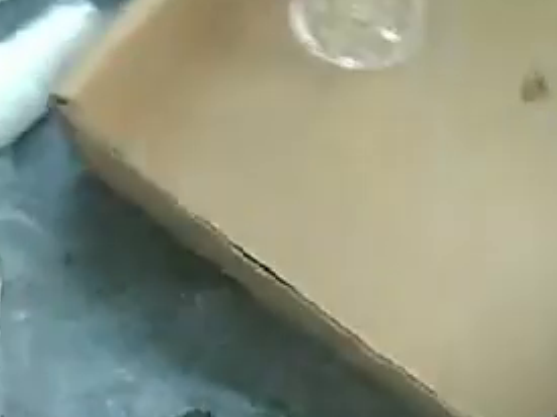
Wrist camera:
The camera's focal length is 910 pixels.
[request] Depth to the surface at (367, 233), please. (in centimetres)
[reply] 23.2 cm
[request] i need the depth for the surface at (489, 183)
(in centimetres)
[reply] 23.7 cm
[request] Check: the surface at (185, 164) nearer than 37 cm to camera?
[reply] yes
[request] Judge whether the surface at (71, 316) lies more than 50 cm away from the camera.
[reply] no
[request] i need the depth for the surface at (154, 296)
(in centimetres)
[reply] 22.8 cm
[request] How far back from the lens is the surface at (1, 409) (centimetres)?
[reply] 21.8 cm
[request] In three-dimensional space, how far apart are the surface at (367, 233) and the surface at (71, 316) (centimetres)?
[reply] 7.7 cm
[request] Could you estimate how far the surface at (389, 221) is from the camera (centimetres)?
[reply] 23.3 cm
